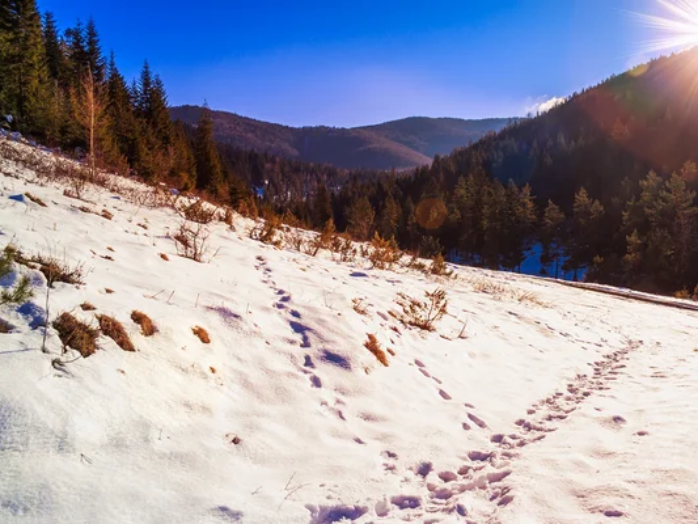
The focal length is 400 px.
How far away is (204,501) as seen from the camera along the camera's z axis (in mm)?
2660

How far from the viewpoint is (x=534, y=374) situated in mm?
6615

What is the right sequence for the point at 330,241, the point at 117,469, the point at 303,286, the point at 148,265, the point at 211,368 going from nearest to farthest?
the point at 117,469 → the point at 211,368 → the point at 148,265 → the point at 303,286 → the point at 330,241

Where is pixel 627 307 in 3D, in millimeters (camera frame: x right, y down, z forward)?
(10647, 1726, 15161)

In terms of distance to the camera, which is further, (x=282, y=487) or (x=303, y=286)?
(x=303, y=286)

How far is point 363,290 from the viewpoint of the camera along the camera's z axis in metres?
7.87

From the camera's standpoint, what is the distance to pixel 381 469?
3562mm

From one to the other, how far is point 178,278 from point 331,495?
3.77 metres

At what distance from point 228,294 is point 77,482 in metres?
3.33

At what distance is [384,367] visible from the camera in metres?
5.39

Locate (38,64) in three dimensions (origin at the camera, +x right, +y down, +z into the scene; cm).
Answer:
(-2487, -1579, 3224)

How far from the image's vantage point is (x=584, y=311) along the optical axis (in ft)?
42.4

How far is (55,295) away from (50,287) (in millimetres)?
180

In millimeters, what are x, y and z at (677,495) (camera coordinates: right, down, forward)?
(2462, 1751, 2971)

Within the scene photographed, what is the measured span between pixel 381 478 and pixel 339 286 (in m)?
4.42

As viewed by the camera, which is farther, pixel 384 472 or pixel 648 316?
pixel 648 316

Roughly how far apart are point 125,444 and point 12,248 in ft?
8.98

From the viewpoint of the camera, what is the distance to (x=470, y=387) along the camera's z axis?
5704mm

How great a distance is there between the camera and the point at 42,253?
15.2 ft

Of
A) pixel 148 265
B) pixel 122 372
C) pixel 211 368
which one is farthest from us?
pixel 148 265

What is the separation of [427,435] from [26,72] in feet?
128

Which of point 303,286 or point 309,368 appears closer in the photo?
point 309,368

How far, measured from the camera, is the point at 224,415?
3.59 m
